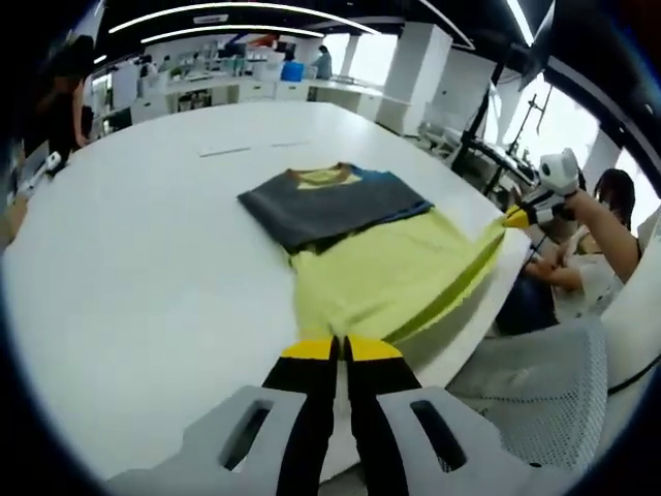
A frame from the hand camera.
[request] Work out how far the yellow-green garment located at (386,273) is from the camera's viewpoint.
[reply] approx. 27.4 cm
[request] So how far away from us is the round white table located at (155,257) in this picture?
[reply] approx. 20.7 cm
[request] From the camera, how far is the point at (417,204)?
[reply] approx. 40.2 cm
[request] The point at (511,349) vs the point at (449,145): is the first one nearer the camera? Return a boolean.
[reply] true
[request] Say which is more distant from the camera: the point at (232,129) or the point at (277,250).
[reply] the point at (232,129)
